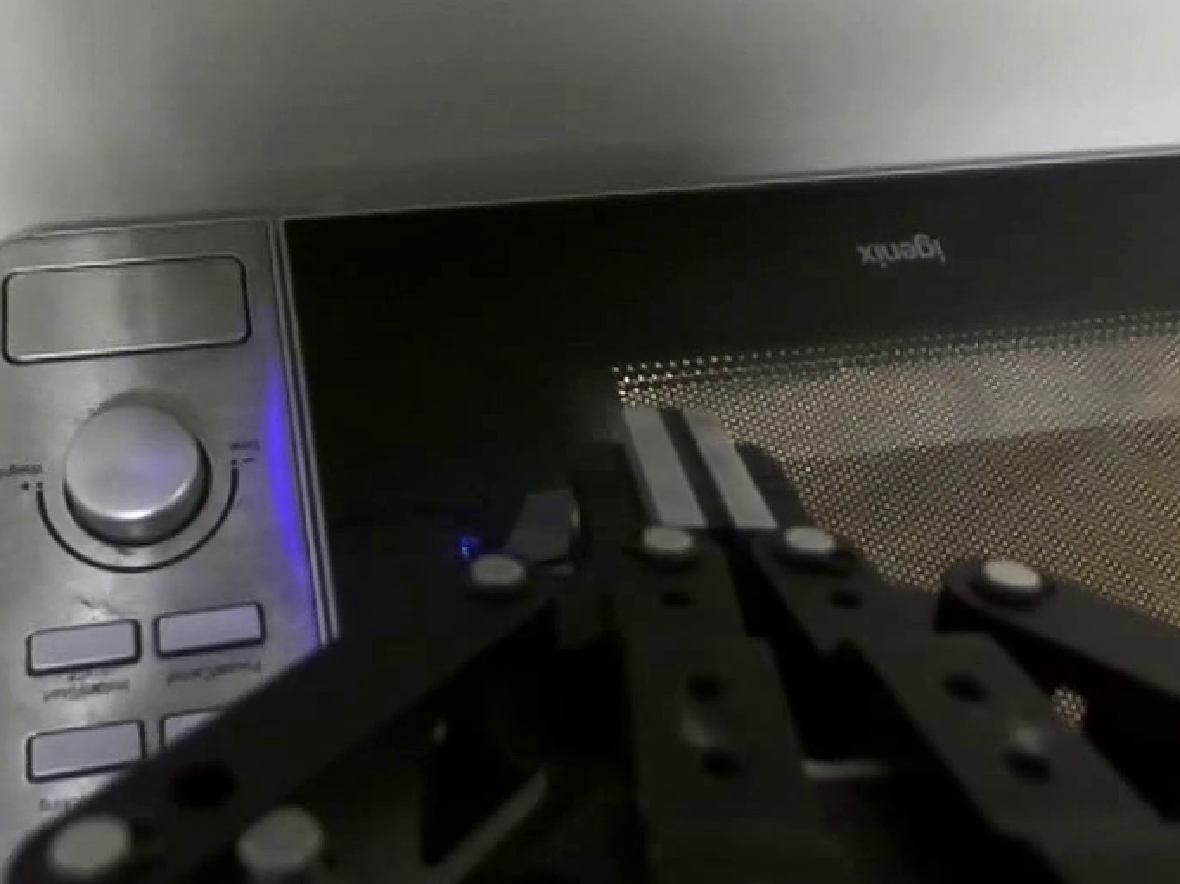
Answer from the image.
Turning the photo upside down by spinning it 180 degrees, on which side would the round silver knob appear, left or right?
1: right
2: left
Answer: 1
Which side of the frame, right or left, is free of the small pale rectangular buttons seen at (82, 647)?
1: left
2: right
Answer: 2
